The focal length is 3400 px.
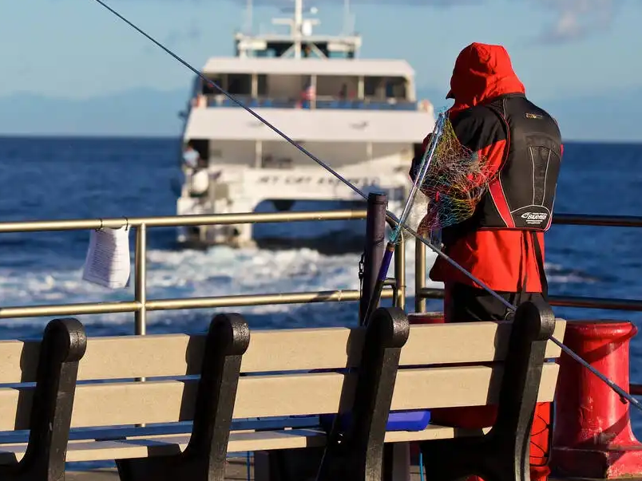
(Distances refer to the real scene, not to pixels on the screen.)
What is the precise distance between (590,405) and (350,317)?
46103 millimetres

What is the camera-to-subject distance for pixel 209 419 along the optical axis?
33.9 feet

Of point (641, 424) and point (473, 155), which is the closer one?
point (473, 155)

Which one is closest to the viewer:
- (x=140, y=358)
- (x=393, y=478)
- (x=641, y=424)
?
(x=140, y=358)

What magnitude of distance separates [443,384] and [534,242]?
3.18ft

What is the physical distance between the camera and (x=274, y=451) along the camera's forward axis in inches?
456

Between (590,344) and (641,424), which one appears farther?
(641,424)

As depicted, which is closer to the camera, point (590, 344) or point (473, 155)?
point (473, 155)

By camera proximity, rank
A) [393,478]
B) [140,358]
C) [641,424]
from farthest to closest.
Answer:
[641,424] → [393,478] → [140,358]

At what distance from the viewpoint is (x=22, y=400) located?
981cm

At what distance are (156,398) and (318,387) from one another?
0.67 meters

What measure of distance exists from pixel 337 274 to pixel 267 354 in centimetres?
6696

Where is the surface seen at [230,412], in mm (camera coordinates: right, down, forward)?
(-275, 523, 10319)

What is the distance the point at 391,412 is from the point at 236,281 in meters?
63.3

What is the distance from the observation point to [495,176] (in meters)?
11.4

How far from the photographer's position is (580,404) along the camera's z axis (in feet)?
46.7

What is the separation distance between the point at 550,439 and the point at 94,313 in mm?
2222

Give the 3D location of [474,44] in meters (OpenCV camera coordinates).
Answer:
(0.52, -0.67, 11.55)

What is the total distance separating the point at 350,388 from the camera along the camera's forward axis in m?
10.8

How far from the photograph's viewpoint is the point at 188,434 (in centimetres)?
1086

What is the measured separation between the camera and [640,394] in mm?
14623

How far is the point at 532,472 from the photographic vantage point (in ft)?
41.0

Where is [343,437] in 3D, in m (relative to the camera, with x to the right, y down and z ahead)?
(0.07, 0.64, 11.02)
